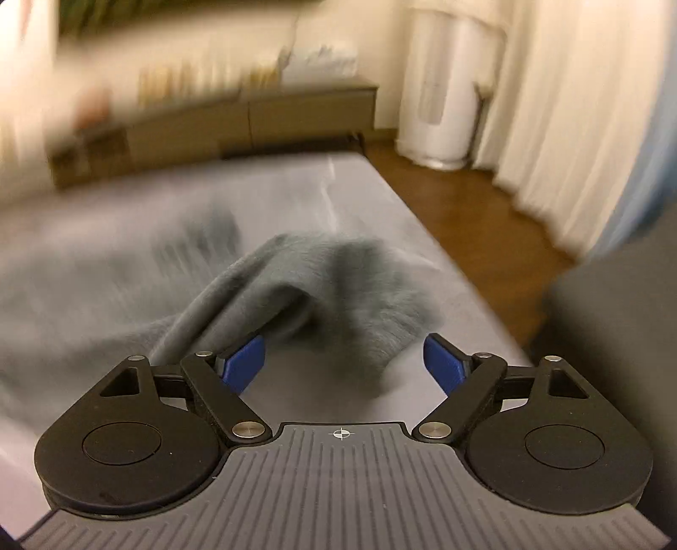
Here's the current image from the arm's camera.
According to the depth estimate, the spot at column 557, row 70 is 877 mm from the camera.
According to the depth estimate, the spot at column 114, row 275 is 303 mm from the camera.
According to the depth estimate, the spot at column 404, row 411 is 226 mm from the camera.
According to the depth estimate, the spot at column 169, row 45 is 1074 mm from the camera.
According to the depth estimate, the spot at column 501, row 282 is 1052 mm from the camera.
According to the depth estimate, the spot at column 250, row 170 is 511 mm from the camera.
